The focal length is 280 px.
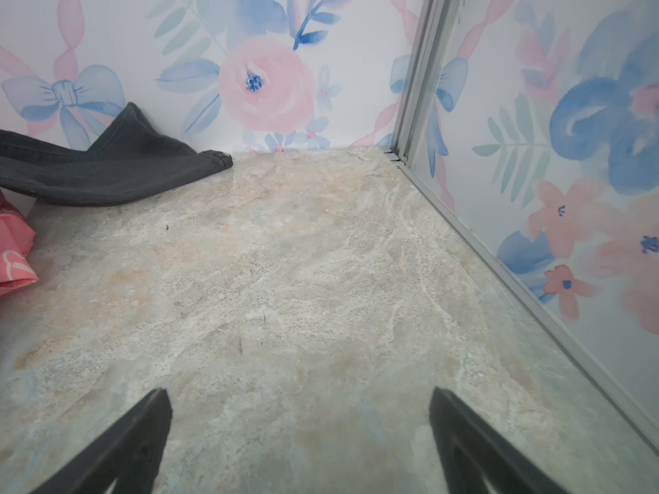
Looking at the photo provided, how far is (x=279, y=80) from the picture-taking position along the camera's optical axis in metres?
0.41

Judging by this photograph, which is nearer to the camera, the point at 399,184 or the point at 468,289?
the point at 468,289

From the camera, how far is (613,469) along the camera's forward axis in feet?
0.57

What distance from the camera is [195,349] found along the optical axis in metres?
0.19

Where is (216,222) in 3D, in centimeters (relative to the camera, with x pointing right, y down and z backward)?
(-12.6, -2.5, -29.2)

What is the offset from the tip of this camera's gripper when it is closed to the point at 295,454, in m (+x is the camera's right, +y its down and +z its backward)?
(-0.009, 0.060, -0.062)

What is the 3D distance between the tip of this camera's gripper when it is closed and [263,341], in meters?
0.12

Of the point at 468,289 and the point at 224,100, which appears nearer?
the point at 468,289

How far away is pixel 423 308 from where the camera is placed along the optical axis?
24.0cm

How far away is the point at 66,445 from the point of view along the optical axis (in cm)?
14.2

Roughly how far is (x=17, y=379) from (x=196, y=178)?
252 mm

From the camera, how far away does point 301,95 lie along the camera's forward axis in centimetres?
42.8

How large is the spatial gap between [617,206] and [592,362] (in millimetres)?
132

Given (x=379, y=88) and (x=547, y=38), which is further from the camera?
(x=379, y=88)

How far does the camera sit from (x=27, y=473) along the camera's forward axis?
131 mm

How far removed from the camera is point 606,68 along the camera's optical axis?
0.25 m

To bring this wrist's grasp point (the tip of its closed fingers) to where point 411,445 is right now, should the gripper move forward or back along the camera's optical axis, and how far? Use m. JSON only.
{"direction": "forward", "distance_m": 0.074}

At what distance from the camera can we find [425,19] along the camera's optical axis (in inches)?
15.81

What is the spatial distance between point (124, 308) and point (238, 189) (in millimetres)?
185

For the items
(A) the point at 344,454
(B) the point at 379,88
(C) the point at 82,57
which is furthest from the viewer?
(B) the point at 379,88

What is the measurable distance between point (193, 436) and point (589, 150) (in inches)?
14.73

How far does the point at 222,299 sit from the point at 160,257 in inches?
3.26

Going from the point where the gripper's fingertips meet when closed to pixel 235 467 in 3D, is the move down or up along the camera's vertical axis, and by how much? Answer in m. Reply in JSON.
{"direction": "down", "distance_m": 0.063}

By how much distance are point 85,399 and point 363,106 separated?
483mm

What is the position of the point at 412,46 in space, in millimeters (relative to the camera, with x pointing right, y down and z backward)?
(123, -284, -431)

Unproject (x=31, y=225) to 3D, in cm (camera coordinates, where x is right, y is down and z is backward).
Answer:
(-31.5, -2.2, -26.0)

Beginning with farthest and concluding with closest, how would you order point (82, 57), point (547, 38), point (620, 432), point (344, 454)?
point (82, 57), point (547, 38), point (620, 432), point (344, 454)
